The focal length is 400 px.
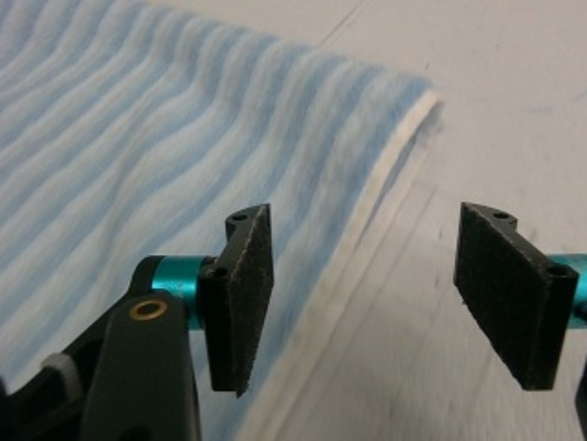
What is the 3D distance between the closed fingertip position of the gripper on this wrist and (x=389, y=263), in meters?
0.035

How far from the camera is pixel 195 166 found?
0.178 meters

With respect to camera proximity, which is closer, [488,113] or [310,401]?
[310,401]

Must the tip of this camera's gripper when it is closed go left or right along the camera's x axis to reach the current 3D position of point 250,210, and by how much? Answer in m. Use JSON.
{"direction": "left", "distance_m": 0.029}

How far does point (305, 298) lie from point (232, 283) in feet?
0.222

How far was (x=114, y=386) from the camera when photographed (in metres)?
0.054

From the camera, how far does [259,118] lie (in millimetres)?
182

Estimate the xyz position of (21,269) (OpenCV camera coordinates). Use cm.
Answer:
(-10.4, 1.9, 16.0)

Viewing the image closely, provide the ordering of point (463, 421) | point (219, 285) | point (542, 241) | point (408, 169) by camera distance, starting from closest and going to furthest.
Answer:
point (219, 285) < point (463, 421) < point (542, 241) < point (408, 169)

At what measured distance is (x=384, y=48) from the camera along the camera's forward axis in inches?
8.21

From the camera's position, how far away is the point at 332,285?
140mm

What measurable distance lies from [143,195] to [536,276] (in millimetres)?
149

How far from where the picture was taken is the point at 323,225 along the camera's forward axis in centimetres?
15.1

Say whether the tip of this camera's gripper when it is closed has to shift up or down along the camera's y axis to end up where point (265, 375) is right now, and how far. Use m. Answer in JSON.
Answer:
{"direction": "down", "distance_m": 0.042}

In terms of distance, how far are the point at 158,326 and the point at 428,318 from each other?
0.303ft

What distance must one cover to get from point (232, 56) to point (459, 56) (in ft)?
0.375

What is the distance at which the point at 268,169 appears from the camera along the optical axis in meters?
0.171

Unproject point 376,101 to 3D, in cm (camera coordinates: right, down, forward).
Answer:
(3.3, -4.6, 15.3)

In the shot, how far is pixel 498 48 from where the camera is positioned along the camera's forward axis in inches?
7.75

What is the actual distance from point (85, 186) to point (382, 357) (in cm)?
14.1

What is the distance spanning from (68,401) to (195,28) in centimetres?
19.4

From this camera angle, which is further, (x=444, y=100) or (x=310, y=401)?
(x=444, y=100)

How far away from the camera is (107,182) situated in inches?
6.96

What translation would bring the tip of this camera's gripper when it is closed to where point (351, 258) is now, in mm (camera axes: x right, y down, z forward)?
(4, 7, 33)

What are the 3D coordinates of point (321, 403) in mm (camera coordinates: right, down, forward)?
(9, 55, 120)

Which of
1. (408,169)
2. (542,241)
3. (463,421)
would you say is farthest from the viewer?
(408,169)

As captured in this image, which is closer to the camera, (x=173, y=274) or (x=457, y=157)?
(x=173, y=274)
